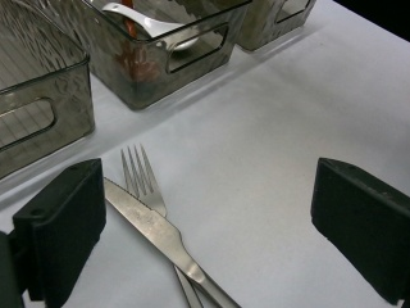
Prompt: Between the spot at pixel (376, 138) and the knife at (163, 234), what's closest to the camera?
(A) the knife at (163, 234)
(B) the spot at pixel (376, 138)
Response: A

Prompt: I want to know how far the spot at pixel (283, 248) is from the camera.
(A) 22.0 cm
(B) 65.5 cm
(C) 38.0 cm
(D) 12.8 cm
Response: A

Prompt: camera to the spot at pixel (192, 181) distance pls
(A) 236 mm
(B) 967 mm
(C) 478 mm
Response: A

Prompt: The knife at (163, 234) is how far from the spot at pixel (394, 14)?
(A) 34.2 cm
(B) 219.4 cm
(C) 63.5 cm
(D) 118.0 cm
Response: C

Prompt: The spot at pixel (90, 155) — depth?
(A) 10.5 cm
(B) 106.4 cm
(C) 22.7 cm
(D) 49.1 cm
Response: C

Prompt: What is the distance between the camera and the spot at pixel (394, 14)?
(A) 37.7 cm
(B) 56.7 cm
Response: B

